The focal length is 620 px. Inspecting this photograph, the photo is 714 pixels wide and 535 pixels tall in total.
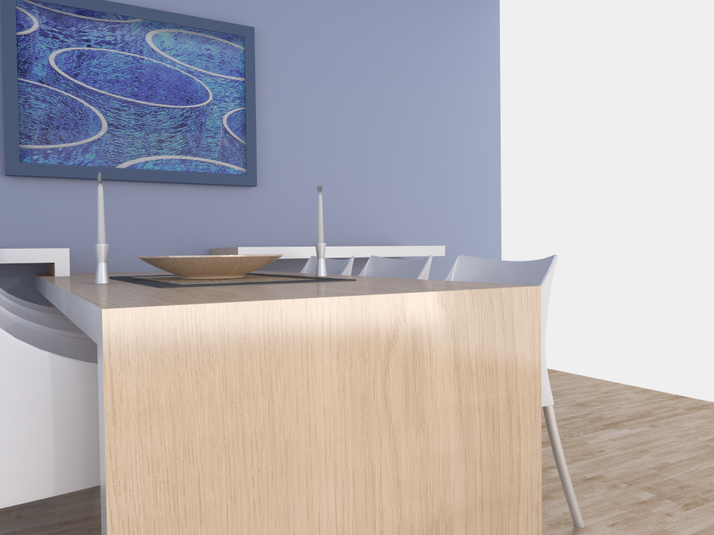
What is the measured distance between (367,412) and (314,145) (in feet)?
9.00

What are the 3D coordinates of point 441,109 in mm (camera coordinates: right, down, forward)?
(585, -1096, 4272)

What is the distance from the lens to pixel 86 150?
3086mm

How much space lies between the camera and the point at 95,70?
3.10m

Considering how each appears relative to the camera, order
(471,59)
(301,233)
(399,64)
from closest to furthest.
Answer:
(301,233)
(399,64)
(471,59)

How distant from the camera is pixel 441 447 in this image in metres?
1.37

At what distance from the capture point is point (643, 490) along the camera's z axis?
2.06m

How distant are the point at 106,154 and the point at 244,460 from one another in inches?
96.2

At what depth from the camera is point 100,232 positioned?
1910mm

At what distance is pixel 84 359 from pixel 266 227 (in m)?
2.15

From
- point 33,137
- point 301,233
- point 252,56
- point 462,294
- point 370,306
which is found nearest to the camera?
point 370,306

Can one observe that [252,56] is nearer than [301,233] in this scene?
Yes

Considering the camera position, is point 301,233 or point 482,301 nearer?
point 482,301

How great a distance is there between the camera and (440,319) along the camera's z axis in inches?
53.6

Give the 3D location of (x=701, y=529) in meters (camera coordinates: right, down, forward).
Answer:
(0.99, 0.75, 1.77)

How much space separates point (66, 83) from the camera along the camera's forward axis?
304 cm

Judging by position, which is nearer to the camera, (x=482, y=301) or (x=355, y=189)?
(x=482, y=301)

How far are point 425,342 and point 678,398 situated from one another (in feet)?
8.45

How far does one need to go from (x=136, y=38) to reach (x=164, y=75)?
222 millimetres

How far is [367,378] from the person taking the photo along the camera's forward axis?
127 cm

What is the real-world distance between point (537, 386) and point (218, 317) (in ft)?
2.70

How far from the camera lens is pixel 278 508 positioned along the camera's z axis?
1176 mm

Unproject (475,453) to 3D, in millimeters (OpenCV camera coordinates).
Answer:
(271, 428, 1418)
